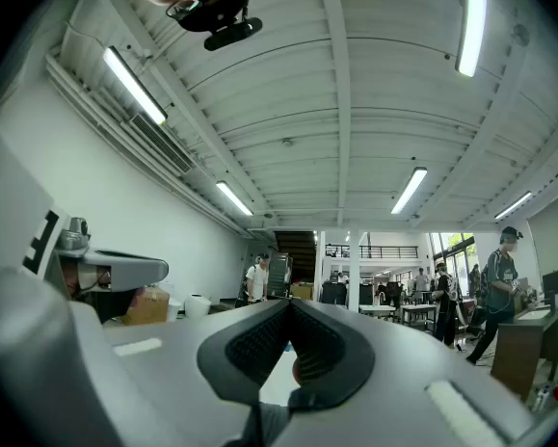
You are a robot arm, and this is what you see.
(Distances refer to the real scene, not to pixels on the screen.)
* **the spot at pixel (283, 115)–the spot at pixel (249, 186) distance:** 1.45 metres
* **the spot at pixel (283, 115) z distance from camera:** 1.44 metres
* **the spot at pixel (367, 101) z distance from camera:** 1.06 metres
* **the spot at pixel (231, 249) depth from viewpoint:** 4.48 metres
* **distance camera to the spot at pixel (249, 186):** 2.64 metres
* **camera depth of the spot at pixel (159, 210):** 2.48 metres
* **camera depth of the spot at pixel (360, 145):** 1.57 metres
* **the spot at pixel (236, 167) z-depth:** 2.24 metres
